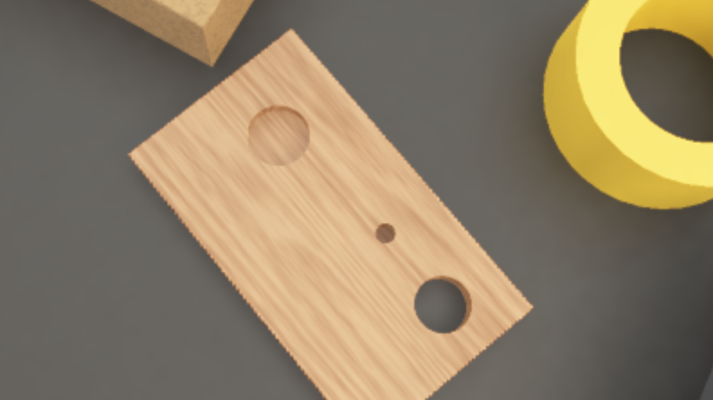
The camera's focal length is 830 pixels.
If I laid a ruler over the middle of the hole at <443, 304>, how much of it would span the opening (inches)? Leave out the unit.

1

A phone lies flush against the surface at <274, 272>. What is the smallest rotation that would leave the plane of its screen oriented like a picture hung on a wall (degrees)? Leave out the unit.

90

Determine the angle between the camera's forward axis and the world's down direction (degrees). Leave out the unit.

13

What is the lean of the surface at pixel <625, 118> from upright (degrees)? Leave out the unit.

90

